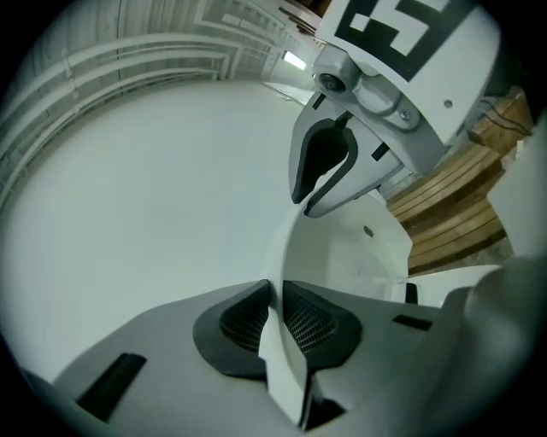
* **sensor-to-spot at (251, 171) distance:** 524 millimetres
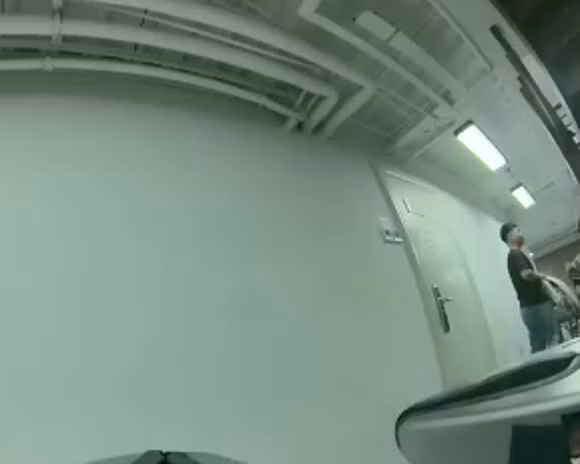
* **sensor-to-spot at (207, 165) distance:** 1414 millimetres
